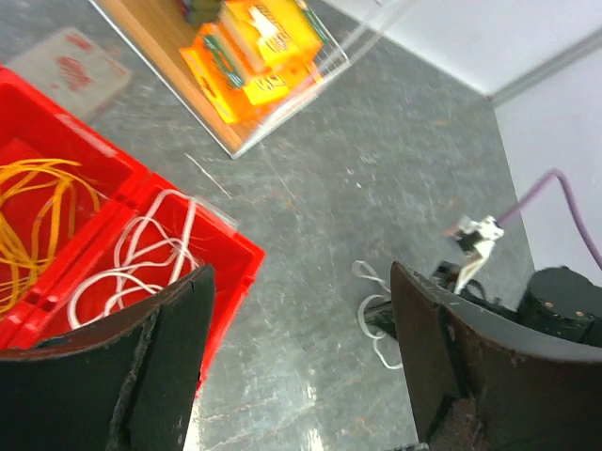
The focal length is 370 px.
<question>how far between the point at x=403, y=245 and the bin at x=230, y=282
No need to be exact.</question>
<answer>32 centimetres.</answer>
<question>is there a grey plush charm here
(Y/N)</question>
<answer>N.</answer>
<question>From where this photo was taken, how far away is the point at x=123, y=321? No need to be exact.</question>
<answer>9 centimetres.</answer>
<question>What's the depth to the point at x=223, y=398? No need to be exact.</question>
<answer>35 centimetres.</answer>
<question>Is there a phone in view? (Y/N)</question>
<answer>N.</answer>
